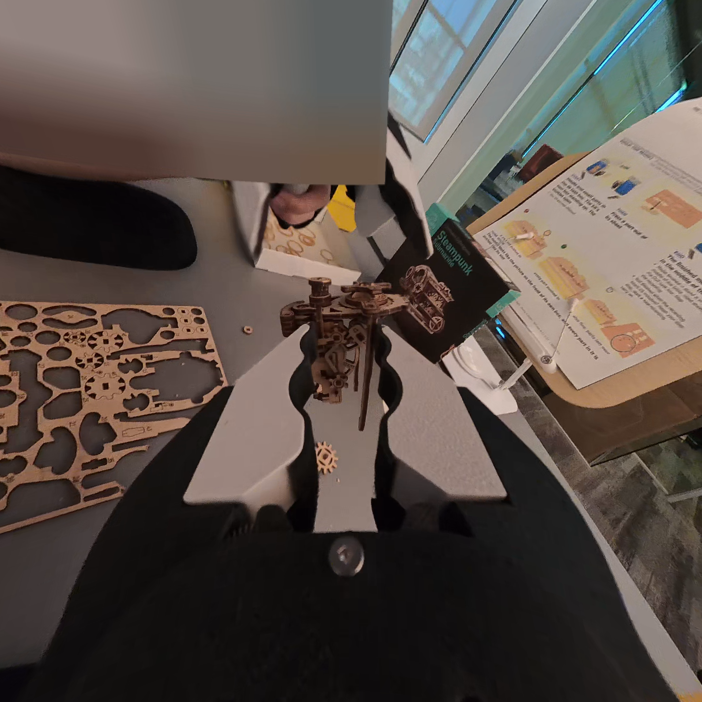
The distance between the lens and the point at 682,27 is 290 cm.
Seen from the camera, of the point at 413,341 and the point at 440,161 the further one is the point at 440,161.
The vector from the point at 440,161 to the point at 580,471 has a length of 318 cm.
